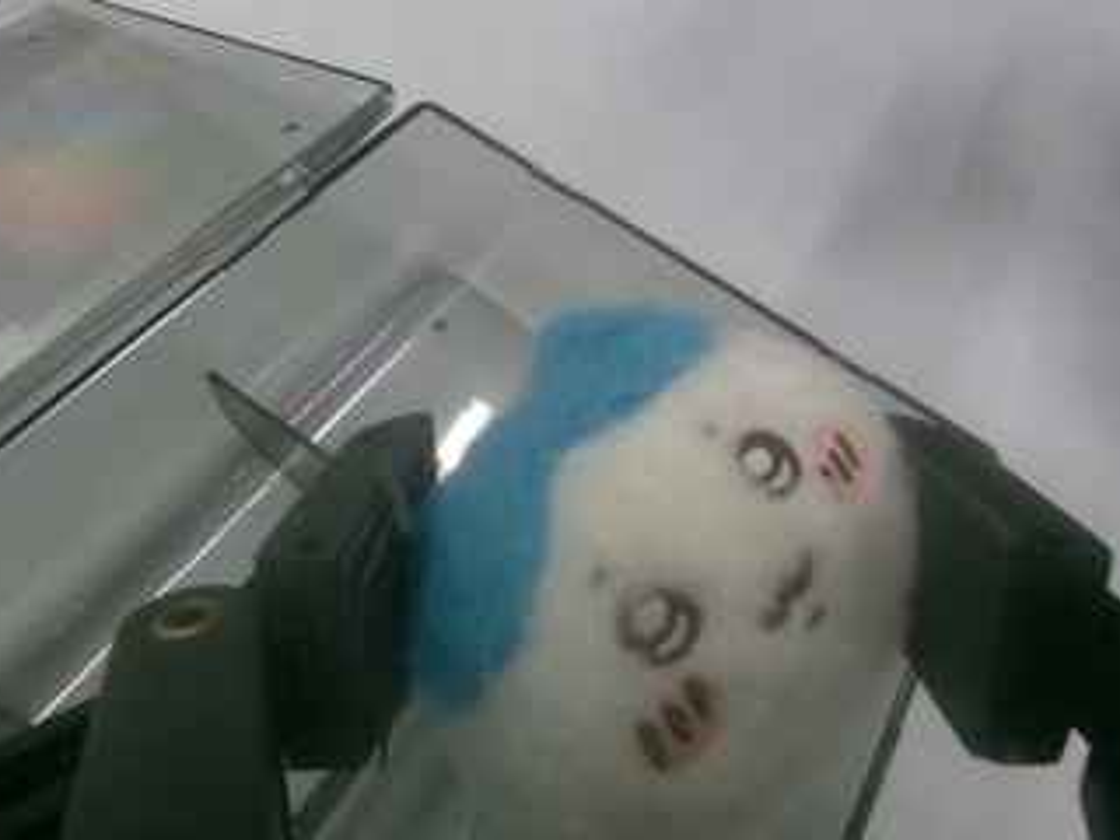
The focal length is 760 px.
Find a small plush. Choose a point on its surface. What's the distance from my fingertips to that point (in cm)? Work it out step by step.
Where the fingertips would meet: at (643, 463), depth ≈ 11.2 cm
Small plush: at (663, 572), depth ≈ 6.3 cm
Ahead = object depth - fingertip depth = 6.3 - 11.2 = -4.9 cm
Right of the fingertips ≈ -0.3 cm
Down from the fingertips ≈ 0.6 cm
Total distance = sqrt(ahead^2 + right^2 + down^2) = sqrt((-4.9)^2 + (-0.3)^2 + 0.6^2) = 4.9 cm
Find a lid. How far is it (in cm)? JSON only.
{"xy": [75, 145], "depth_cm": 17.5}
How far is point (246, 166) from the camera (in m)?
0.181
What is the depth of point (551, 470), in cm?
6.7
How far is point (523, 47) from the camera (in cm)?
21.9
